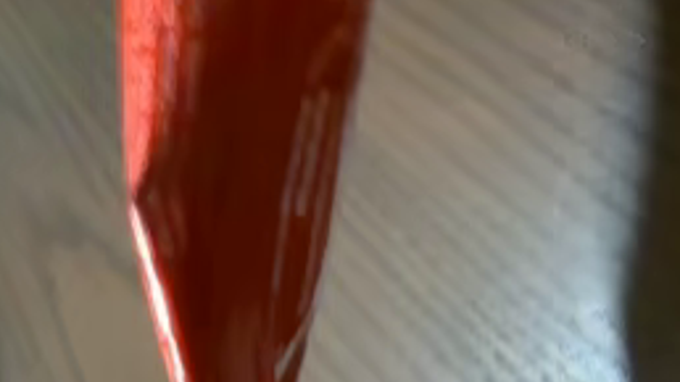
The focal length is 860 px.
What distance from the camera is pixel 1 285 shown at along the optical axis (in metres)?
0.290

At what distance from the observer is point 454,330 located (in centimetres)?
13.8

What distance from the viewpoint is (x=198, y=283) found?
0.078m

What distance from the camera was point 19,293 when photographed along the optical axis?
277 millimetres

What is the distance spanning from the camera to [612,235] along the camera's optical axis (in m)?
0.116

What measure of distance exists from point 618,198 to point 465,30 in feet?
0.105

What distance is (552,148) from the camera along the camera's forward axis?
0.120 m

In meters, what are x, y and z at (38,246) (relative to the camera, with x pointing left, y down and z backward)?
(0.095, 0.017, -0.259)

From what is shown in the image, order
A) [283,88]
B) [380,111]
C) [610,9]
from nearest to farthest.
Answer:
[283,88]
[610,9]
[380,111]

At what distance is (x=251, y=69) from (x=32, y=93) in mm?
190

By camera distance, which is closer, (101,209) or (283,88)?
(283,88)

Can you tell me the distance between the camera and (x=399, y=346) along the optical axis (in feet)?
0.483

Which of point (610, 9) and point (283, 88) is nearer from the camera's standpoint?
point (283, 88)

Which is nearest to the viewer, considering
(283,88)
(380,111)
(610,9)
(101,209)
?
(283,88)

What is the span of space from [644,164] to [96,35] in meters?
0.143

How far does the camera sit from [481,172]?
12.9cm

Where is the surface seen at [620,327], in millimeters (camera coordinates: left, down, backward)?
(-35, 18, -117)

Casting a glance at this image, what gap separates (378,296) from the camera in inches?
5.86

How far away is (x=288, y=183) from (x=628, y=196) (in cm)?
5.3

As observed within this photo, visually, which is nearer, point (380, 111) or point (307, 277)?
point (307, 277)

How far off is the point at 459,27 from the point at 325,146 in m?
0.054

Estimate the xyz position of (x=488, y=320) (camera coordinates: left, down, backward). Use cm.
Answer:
(-2.2, 1.9, -13.3)
